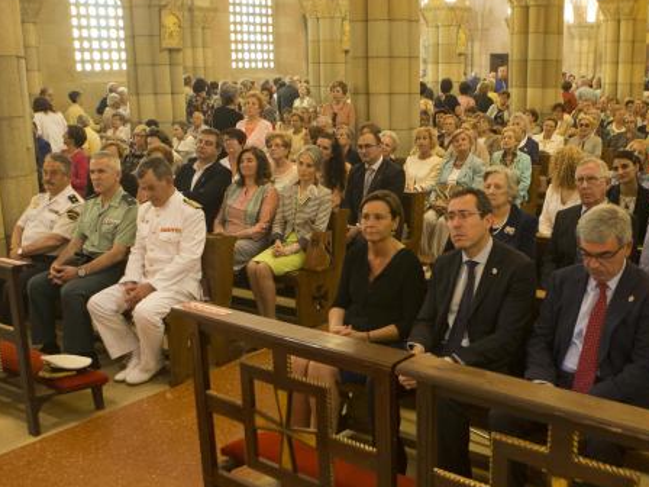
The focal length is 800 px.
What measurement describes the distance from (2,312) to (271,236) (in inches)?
86.2

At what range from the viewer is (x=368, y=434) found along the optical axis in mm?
4194

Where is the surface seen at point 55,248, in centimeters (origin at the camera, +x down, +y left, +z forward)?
(4, 202, 625)

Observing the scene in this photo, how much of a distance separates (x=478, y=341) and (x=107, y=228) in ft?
10.7

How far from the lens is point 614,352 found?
334cm

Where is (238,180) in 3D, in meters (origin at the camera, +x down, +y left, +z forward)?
(-0.53, 0.72, 6.85)

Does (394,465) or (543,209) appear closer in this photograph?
(394,465)

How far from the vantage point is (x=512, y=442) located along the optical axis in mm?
2576

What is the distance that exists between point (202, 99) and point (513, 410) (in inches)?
600

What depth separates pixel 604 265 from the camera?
10.9ft

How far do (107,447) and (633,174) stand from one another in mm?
3978

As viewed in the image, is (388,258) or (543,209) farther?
(543,209)

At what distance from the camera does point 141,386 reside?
5.53 metres

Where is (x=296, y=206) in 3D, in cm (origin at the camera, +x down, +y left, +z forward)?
(-29, 22, 637)

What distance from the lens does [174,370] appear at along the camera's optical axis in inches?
216

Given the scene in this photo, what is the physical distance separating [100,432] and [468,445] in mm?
2295

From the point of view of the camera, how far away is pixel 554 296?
357cm

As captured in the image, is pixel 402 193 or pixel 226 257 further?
pixel 402 193

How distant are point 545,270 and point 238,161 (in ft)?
9.26

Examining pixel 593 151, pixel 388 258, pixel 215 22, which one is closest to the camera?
pixel 388 258

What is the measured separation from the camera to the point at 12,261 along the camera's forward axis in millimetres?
4770

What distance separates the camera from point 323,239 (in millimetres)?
6276

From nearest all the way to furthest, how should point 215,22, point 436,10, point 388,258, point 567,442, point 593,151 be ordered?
point 567,442 → point 388,258 → point 593,151 → point 436,10 → point 215,22
